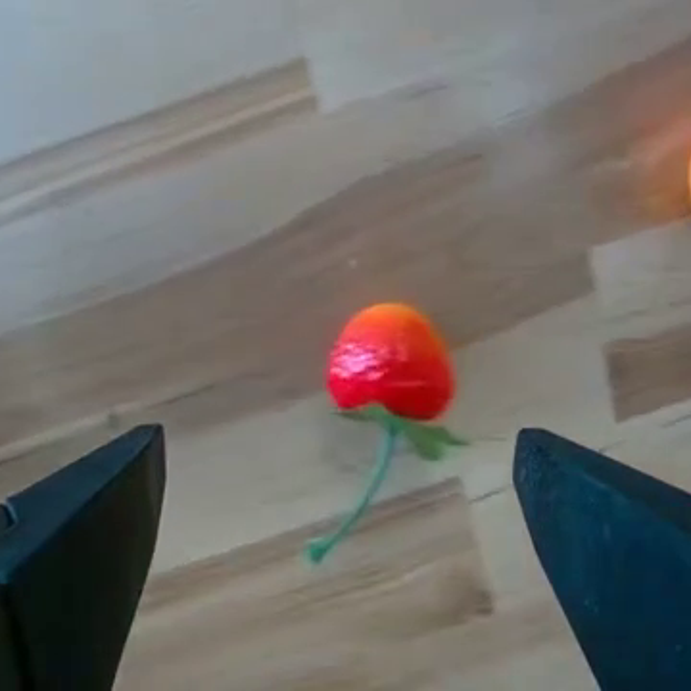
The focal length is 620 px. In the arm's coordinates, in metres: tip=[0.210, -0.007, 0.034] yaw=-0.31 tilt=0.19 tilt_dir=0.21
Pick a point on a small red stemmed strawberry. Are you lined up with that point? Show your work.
Small red stemmed strawberry: at (392, 361)
Where the gripper would land: (301, 400)
Offset right in the picture ~ 0.015 m
Offset up in the picture ~ 0.012 m
Picture right, in the arm's axes = (cos(yaw), sin(yaw)) = (cos(-0.31), sin(-0.31)) = (0.952, -0.305)
Picture up, in the arm's axes = (-sin(yaw), cos(yaw)) = (0.305, 0.952)
Move = offset right * picture right + offset up * picture up = 0.015 * (0.952, -0.305) + 0.012 * (0.305, 0.952) = (0.018, 0.007) m
Target = tip + move = (0.210, -0.007) + (0.018, 0.007) = (0.228, 0.000) m
Distance to move = sqrt(0.018**2 + 0.007**2) = 0.019 m
Lined up (within 0.02 m)? 0.019 < 0.02, so yes
